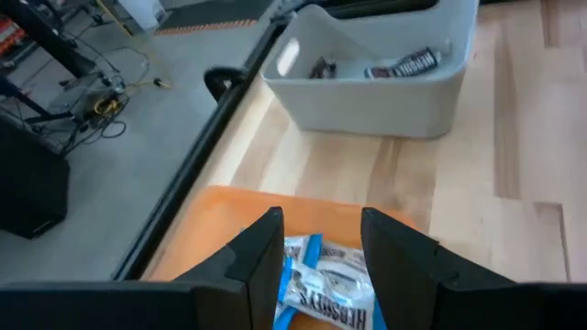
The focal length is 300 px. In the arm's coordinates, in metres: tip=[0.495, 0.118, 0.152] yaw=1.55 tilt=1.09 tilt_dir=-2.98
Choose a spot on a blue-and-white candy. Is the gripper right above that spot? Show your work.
Blue-and-white candy: at (323, 292)
Going straight down, the gripper lands at: (371, 306)
Offset right in the picture ≈ -0.032 m
Offset up in the picture ≈ 0.013 m
Picture right, in the arm's axes = (cos(yaw), sin(yaw)) = (cos(1.55), sin(1.55)) = (0.021, 1.000)
Picture up, in the arm's axes = (-sin(yaw), cos(yaw)) = (-1.000, 0.021)
Move = offset right × picture right + offset up × picture up = -0.032 × (0.021, 1.000) + 0.013 × (-1.000, 0.021) = (-0.014, -0.032) m
New position = tip + move = (0.495, 0.118) + (-0.014, -0.032) = (0.481, 0.086) m
Length of the move = √((-0.014)² + (-0.032)²) = 0.035 m
Lined up (within 0.02 m)? 0.035 ≥ 0.02, so no
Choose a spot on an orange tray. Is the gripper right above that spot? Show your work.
Orange tray: at (220, 220)
Going straight down, the gripper lands at: (371, 306)
Offset right in the picture ≈ -0.123 m
Offset up in the picture ≈ 0.086 m
Picture right, in the arm's axes = (cos(yaw), sin(yaw)) = (cos(1.55), sin(1.55)) = (0.021, 1.000)
Picture up, in the arm's axes = (-sin(yaw), cos(yaw)) = (-1.000, 0.021)
Move = offset right × picture right + offset up × picture up = -0.123 × (0.021, 1.000) + 0.086 × (-1.000, 0.021) = (-0.089, -0.121) m
New position = tip + move = (0.495, 0.118) + (-0.089, -0.121) = (0.406, -0.003) m
Length of the move = √((-0.089)² + (-0.121)²) = 0.150 m
Lined up (within 0.02 m)? 0.150 ≥ 0.02, so no
